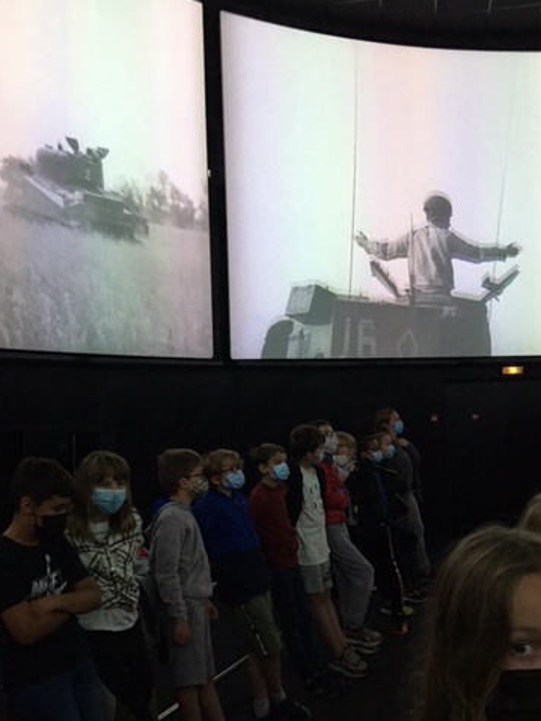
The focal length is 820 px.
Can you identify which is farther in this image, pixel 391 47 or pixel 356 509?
pixel 391 47

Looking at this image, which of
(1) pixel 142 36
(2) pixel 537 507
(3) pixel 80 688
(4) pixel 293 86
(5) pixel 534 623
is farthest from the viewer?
(4) pixel 293 86

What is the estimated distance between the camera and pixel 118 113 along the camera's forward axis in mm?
7617

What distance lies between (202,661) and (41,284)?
3.88m

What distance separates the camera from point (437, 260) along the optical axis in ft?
33.4

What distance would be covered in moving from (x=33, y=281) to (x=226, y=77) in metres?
3.68

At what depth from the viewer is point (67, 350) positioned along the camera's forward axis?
7.00 m

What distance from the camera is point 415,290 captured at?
398 inches

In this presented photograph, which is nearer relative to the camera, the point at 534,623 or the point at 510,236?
the point at 534,623

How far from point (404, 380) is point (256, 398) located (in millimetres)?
2100

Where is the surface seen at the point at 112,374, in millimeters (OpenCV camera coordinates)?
(-1429, 130, 7391)

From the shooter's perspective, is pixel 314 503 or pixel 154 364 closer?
pixel 314 503

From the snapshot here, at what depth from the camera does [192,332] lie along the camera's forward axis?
8.51 m

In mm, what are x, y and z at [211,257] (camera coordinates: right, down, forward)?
(-626, -1093, 8794)

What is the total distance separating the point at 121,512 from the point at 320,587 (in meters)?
2.49

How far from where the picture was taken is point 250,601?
4.45 metres

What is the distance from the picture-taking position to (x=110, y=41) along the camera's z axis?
765 centimetres

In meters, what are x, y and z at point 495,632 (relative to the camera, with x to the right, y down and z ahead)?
(0.33, 0.40, 1.20)

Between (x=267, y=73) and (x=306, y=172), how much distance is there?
116cm

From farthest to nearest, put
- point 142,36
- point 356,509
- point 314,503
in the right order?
point 142,36
point 356,509
point 314,503

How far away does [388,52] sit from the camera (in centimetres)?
1027

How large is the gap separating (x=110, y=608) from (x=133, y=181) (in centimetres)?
528

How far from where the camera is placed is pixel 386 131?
33.0 feet
